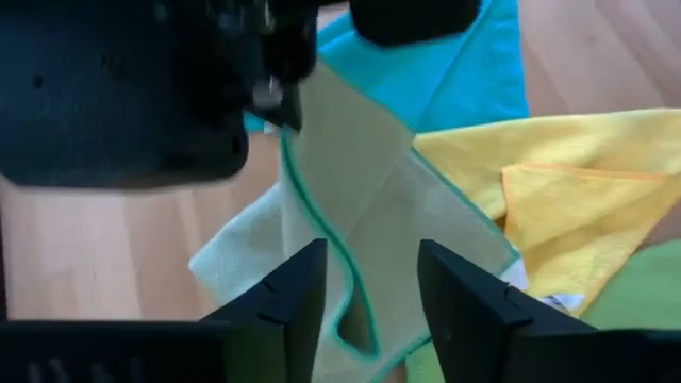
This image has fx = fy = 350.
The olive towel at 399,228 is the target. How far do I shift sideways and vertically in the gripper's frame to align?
0.036 meters right, then 0.068 meters down
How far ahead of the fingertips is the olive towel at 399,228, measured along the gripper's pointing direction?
about 0.163 meters
